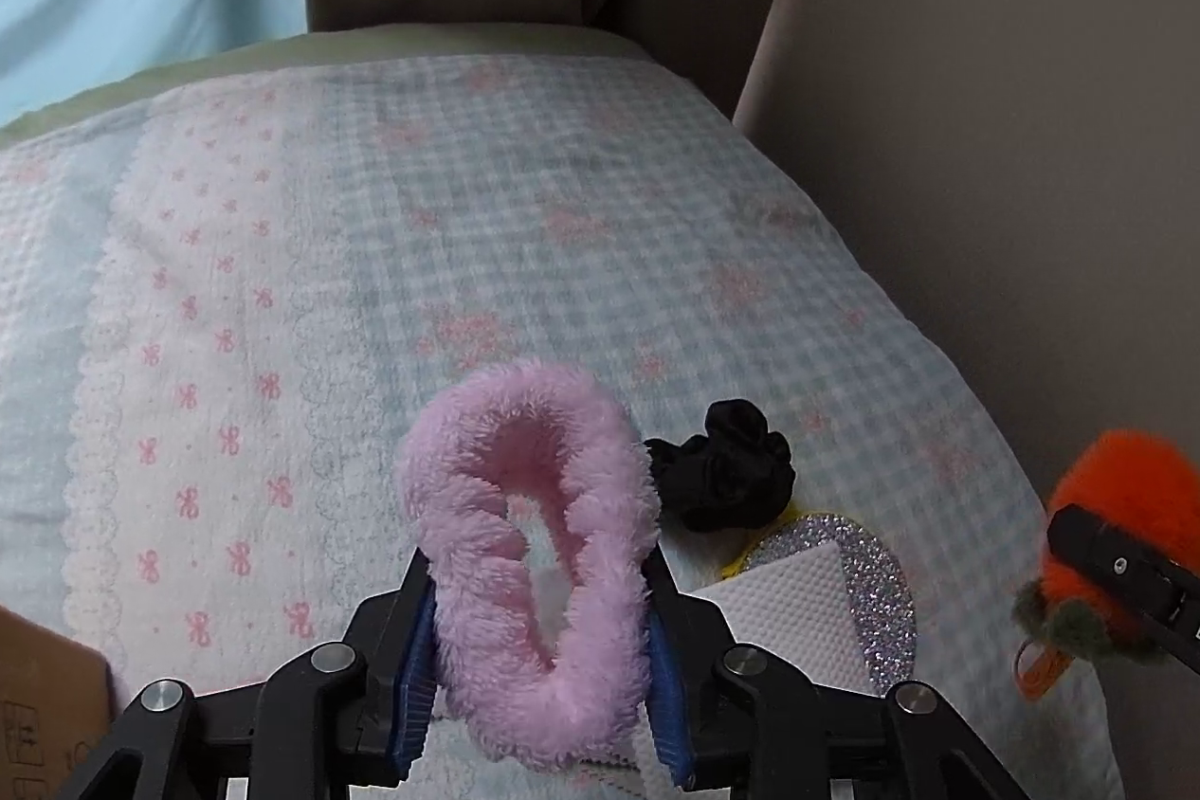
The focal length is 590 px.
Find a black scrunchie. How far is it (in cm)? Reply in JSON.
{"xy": [732, 475], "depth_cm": 23.0}
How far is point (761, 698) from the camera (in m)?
0.067
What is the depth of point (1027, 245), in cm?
37.1
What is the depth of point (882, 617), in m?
0.224
